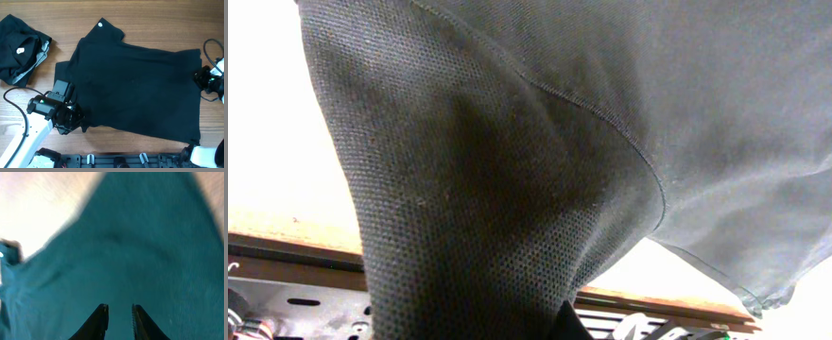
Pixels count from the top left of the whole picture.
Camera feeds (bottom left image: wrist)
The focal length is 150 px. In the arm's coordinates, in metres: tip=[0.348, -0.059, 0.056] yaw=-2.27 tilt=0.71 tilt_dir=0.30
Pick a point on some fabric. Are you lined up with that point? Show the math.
Fabric: at (149, 256)
Where the gripper would land, going straight down: (160, 287)
Error right in the picture ~ -0.012 m
Error up in the picture ~ 0.030 m
Picture right, in the arm's axes = (cos(yaw), sin(yaw)) = (cos(-2.27), sin(-2.27)) = (-0.644, -0.765)
Picture up, in the arm's axes = (-sin(yaw), cos(yaw)) = (0.765, -0.644)
Move = error right * picture right + error up * picture up = -0.012 * (-0.644, -0.765) + 0.030 * (0.765, -0.644) = (0.031, -0.010) m
Goal = tip + move = (0.348, -0.059) + (0.031, -0.010) = (0.379, -0.069) m
Length of the move = sqrt(0.031**2 + (-0.010)**2) = 0.033 m
Lined up (within 0.02 m)? 0.033 >= 0.02, so no
